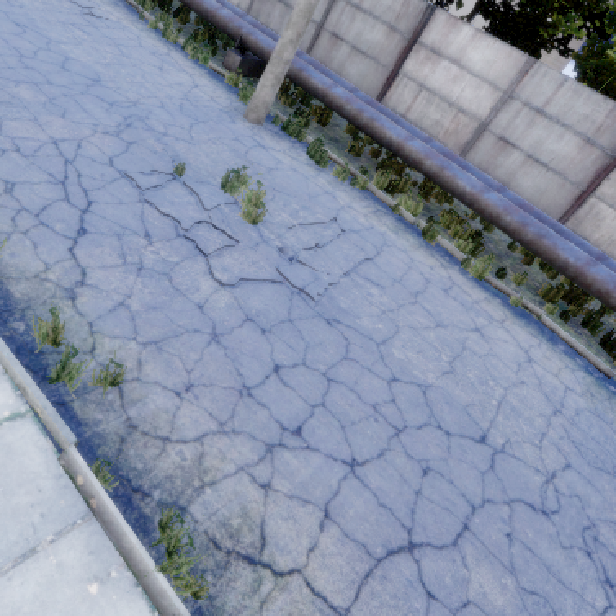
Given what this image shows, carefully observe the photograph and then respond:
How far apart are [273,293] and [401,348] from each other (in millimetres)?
1974

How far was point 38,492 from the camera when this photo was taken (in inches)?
150

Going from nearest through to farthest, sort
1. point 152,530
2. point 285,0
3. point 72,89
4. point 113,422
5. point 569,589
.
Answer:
point 152,530 → point 113,422 → point 569,589 → point 72,89 → point 285,0

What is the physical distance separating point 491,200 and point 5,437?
33.2ft

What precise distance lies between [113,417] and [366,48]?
44.7ft

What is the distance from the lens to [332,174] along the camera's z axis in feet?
37.6

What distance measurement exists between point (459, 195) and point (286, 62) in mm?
4718

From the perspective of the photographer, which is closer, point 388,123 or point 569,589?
point 569,589

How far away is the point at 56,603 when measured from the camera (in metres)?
3.44

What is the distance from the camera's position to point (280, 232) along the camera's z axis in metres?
8.38

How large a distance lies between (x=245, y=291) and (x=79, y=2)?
427 inches

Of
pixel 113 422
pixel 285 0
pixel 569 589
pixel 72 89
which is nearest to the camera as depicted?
pixel 113 422

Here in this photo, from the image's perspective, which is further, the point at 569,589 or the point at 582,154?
the point at 582,154

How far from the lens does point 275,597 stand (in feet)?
14.0

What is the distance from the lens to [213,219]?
24.7 feet

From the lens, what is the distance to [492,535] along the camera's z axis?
5952mm

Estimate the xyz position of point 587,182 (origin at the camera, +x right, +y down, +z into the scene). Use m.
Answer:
(6.45, -3.05, 12.97)

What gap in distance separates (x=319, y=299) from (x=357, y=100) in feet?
22.6

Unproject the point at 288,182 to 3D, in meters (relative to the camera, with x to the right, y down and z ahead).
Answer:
(-0.42, -2.51, 10.09)

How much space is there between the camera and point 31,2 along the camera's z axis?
35.5 feet

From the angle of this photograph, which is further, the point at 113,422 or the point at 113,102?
the point at 113,102

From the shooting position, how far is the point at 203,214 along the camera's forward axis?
24.7ft

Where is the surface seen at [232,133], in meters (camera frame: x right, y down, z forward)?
(-1.62, -3.73, 10.62)
